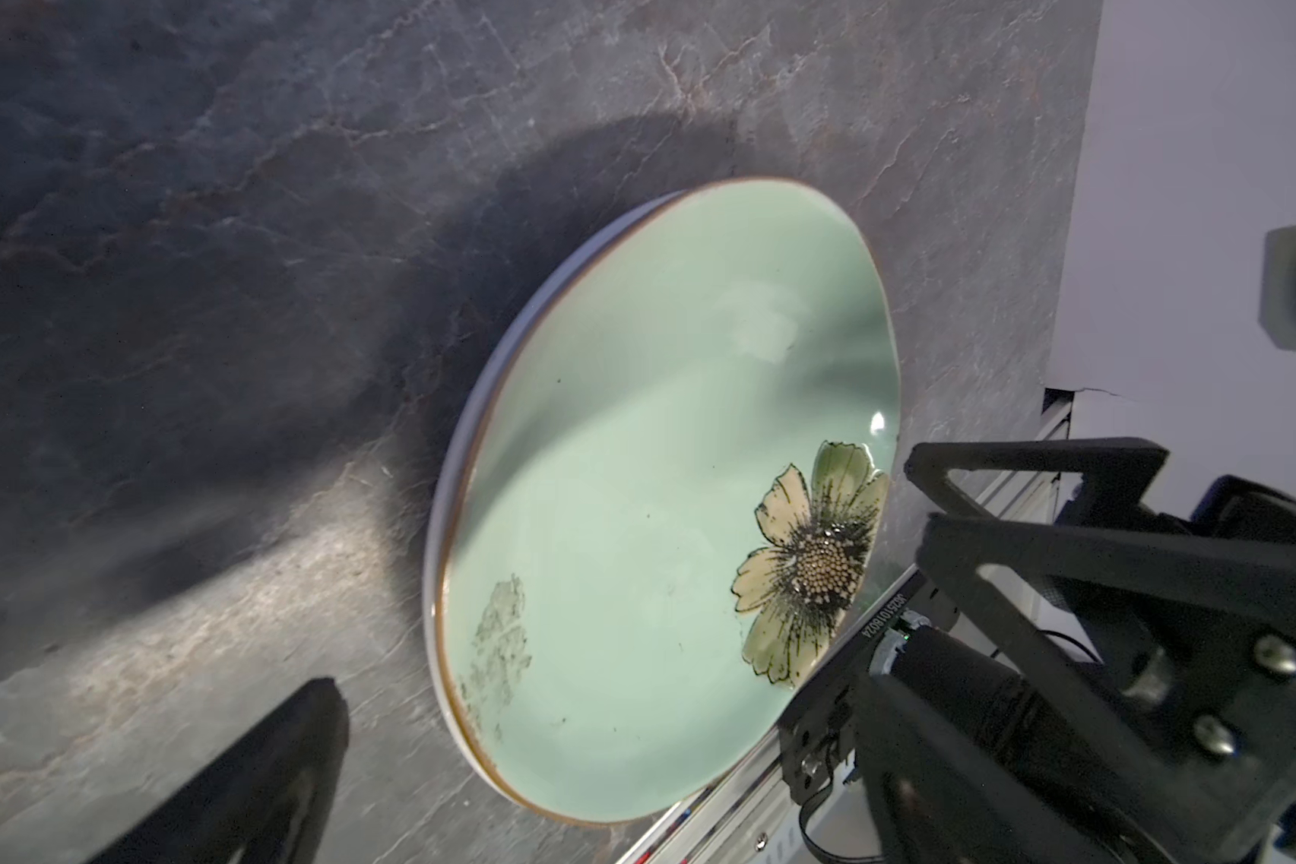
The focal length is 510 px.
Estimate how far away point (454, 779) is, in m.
0.166
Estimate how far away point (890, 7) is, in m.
0.207
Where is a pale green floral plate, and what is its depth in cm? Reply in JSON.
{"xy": [663, 486], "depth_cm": 17.0}
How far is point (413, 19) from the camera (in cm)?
11.5
